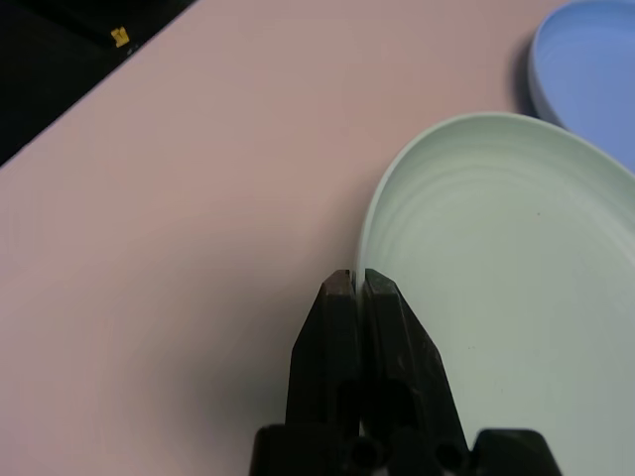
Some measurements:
Point [134, 216] lies at roughly 18.2 cm from the camera.
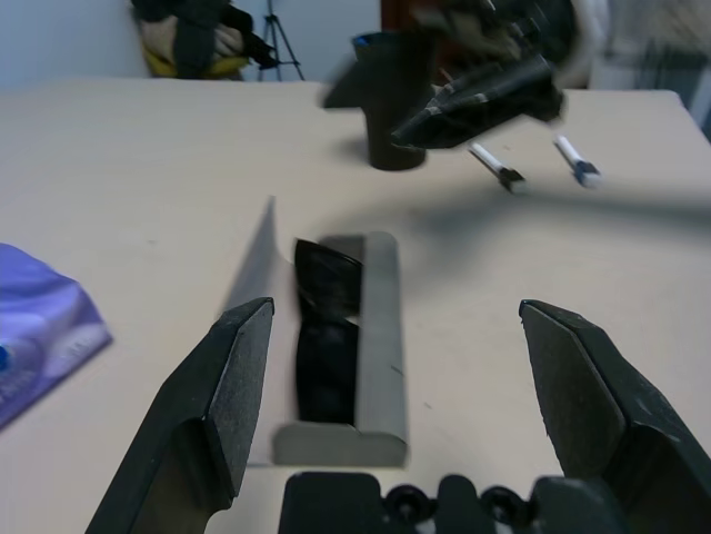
Point [66, 471] lies at roughly 19.0 cm from the camera.
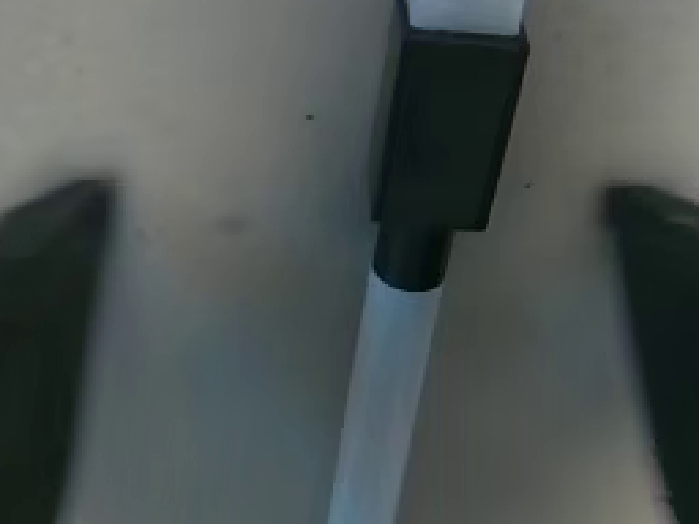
Point [645, 121] lies at roughly 12.2 cm from the camera.
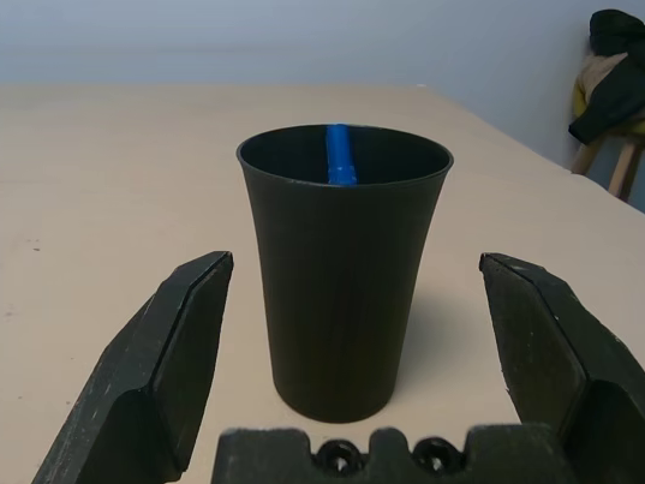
Point [393, 78] lies at roughly 142.4 cm from the camera.
